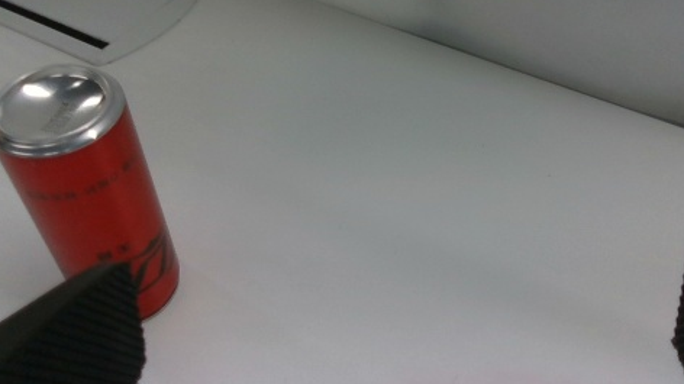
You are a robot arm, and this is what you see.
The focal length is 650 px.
Q: Ignoring left-right and up-down, how far ahead of the fingers along the gripper's axis is the can at <83, 190>?
A. 341 mm
B. 71 mm
C. 749 mm
D. 155 mm
A: D
Q: What lateral offset do the fingertips have to make up to be aligned with the can at <83, 190>?
A. 140 mm to the left
B. 140 mm to the right
A: A
